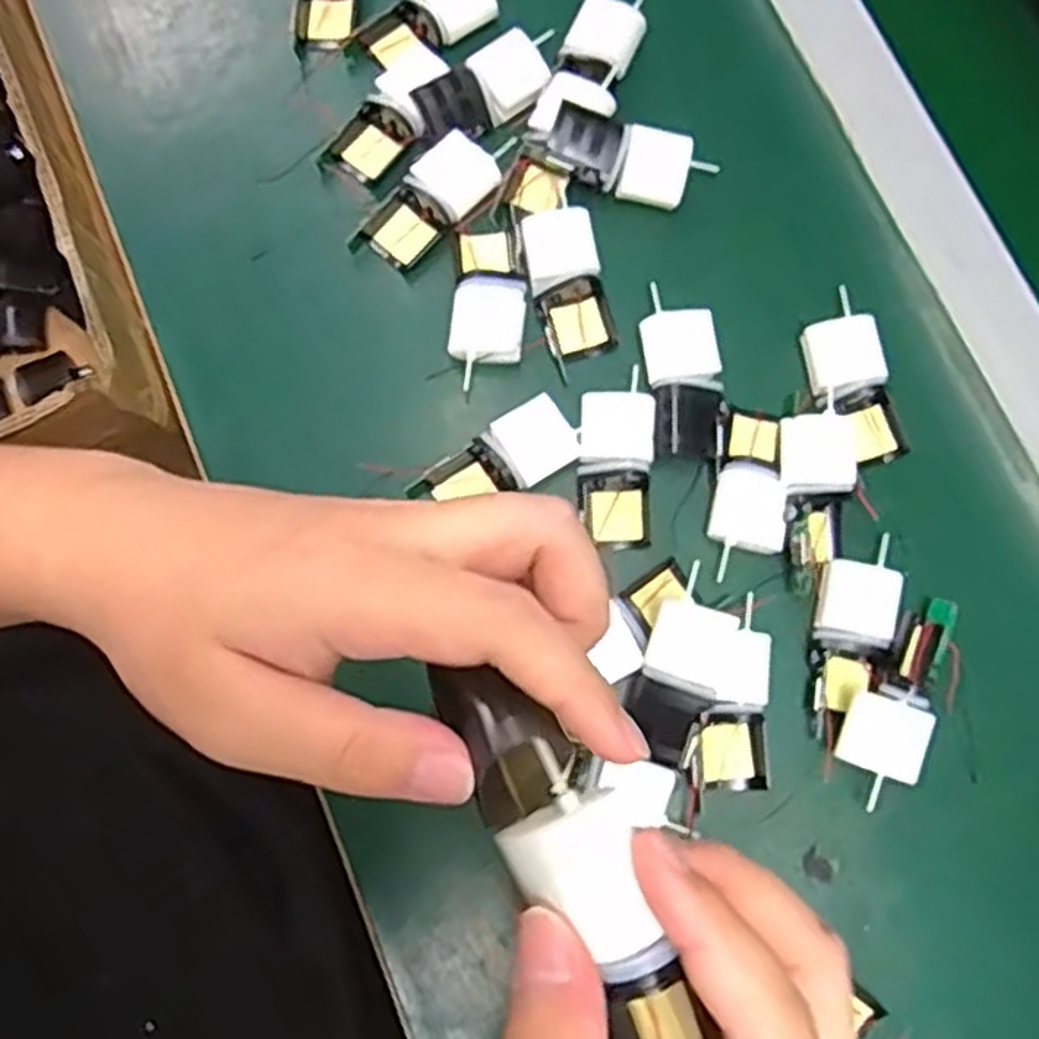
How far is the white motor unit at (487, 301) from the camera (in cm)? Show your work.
Endpoints: (482, 232), (468, 393)
True size ≈ 8.5 cm
Apparent size = √((482 - 468)² + (393 - 232)²) = 162 px
Focal length ≈ 930 px
Distance = focal length · true size / apparent size = 930 · 8.5 / 162 = 48.8 cm
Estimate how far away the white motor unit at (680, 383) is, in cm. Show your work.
Endpoints: (654, 281), (682, 459)
True size ≈ 9.2 cm
Apparent size = √((682 - 654)² + (459 - 281)²) = 180 px
Distance = focal length · true size / apparent size = 930 · 9.2 / 180 = 47.5 cm
